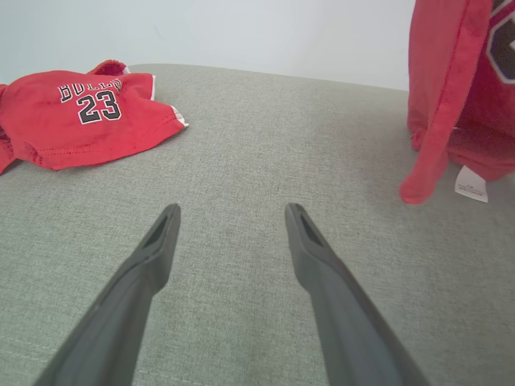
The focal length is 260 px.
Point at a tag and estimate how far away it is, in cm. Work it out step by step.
Location: (469, 186)
Edges: (457, 177), (485, 188)
Size in the image = sqrt((485 - 457)^2 + (188 - 177)^2) = 30 px
True size: about 2.6 cm
Depth = focal length * true size / size in the image = 260 * 2.6 / 30 = 22.5 cm
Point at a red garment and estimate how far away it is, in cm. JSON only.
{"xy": [64, 119], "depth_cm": 23.1}
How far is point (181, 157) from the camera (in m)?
0.242
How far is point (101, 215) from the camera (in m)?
0.200
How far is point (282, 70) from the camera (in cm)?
62.7
